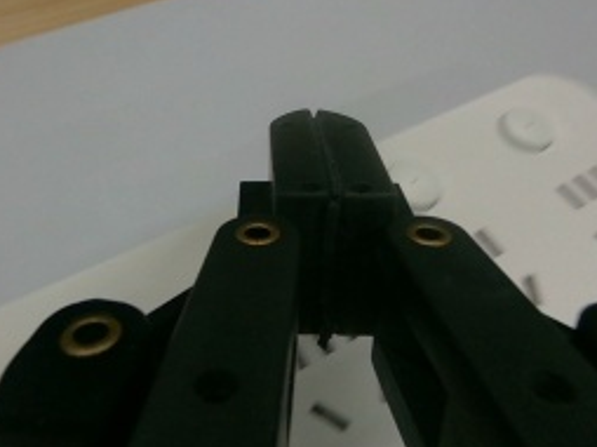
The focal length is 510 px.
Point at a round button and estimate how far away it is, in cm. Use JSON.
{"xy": [525, 125], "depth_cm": 14.8}
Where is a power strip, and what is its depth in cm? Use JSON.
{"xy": [593, 217], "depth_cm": 13.2}
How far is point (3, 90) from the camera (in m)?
0.195
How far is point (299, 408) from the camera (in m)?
0.103
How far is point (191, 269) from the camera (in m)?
0.121
